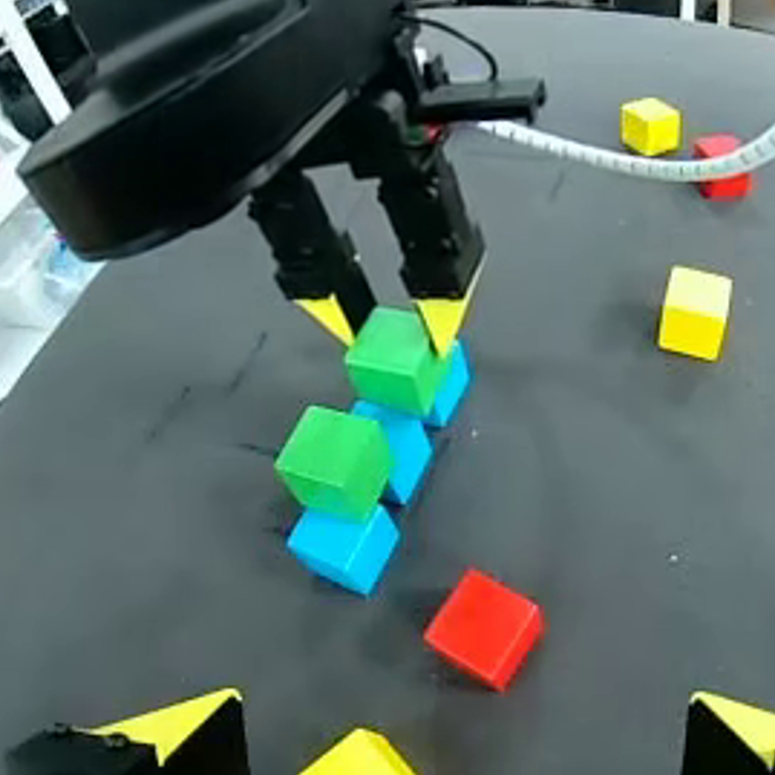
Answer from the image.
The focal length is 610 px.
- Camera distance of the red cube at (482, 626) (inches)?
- 8.1 in
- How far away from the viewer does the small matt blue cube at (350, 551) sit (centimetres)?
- 22.6 cm
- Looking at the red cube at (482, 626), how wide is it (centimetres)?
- 3.3 cm
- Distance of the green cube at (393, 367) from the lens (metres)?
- 0.223 m
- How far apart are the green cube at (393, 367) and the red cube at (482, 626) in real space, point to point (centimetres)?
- 10.0 cm
